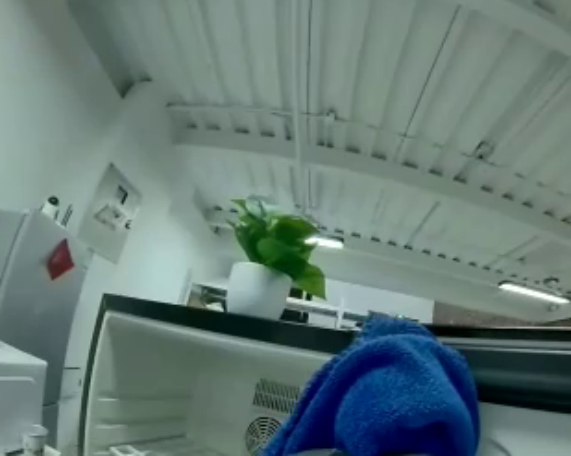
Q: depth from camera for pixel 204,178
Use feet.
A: 11.5 feet
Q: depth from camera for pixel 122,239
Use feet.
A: 7.6 feet
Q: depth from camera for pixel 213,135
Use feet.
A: 9.1 feet
